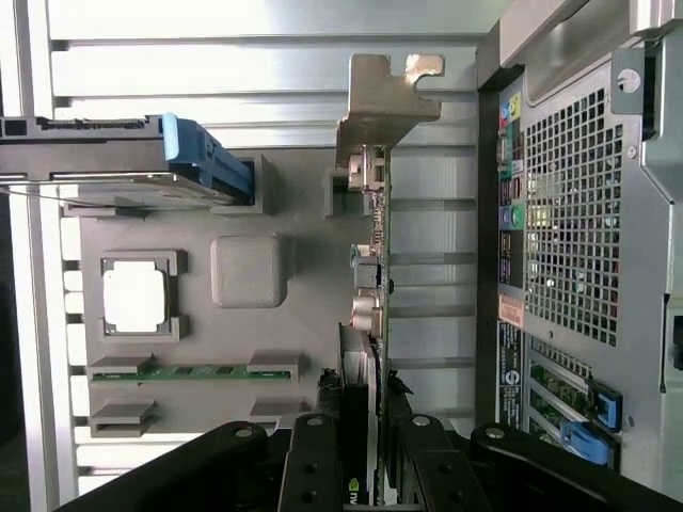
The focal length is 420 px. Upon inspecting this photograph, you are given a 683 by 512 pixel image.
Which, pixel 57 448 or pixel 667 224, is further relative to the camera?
pixel 57 448

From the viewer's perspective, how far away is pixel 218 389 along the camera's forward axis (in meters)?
0.309

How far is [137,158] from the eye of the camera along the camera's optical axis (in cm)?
15.3

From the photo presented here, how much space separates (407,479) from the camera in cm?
9.1

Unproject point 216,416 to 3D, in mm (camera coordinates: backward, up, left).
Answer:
(-310, -115, 92)

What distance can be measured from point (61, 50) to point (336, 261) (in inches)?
9.99

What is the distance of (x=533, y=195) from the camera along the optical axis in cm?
24.5

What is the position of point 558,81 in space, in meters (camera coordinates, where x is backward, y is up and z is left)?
(-0.224, 0.096, -0.117)

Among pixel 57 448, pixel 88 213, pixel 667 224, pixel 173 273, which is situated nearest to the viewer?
pixel 667 224

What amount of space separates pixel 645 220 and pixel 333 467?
146 millimetres

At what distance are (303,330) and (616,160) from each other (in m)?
0.218

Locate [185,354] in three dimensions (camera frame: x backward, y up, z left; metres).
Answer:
(-0.308, -0.069, 0.114)

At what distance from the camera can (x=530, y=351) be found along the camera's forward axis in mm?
291

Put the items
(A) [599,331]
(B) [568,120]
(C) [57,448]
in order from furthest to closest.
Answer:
(C) [57,448] → (B) [568,120] → (A) [599,331]

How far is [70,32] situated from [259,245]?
0.871ft

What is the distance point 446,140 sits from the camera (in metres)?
0.306

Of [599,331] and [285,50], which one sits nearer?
[599,331]

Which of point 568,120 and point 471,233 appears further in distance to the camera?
point 471,233

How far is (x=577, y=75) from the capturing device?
196mm

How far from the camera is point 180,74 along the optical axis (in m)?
0.302

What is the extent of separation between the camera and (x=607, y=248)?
179 millimetres

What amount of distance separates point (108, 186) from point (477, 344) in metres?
0.250

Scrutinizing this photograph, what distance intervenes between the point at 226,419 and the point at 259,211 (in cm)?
16.0
